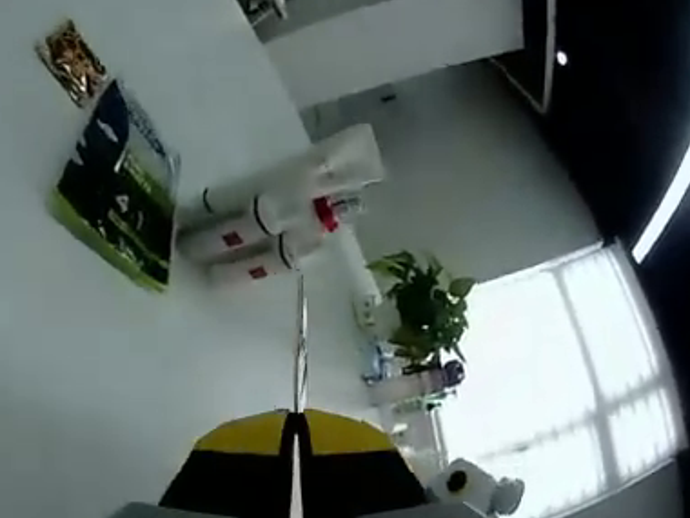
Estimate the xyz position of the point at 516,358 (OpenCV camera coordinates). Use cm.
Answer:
(118.1, 68.1, 237.3)

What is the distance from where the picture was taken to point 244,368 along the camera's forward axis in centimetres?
37.3

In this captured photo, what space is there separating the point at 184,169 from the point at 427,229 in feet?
8.767

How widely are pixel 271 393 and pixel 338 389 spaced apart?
323 millimetres

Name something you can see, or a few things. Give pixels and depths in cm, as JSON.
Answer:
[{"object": "green flat packet", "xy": [118, 189], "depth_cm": 23.8}, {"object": "small gold packet", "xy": [73, 60], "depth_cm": 20.5}, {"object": "potted plant", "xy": [420, 302], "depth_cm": 112.3}]

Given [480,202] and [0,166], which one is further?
[480,202]

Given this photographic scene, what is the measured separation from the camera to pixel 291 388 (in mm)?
483

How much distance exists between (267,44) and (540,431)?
320.5 centimetres

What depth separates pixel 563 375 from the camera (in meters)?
2.230

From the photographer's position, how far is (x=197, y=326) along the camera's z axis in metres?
0.309

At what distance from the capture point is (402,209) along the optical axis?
3020mm

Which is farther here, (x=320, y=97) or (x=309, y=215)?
(x=320, y=97)

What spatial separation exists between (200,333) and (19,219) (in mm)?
189

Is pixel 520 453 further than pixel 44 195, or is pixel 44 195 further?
pixel 520 453

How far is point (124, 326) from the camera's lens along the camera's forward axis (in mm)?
219

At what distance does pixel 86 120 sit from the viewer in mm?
217

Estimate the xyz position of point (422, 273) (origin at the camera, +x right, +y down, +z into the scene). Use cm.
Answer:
(24.1, 4.6, 117.8)

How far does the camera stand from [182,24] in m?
0.428
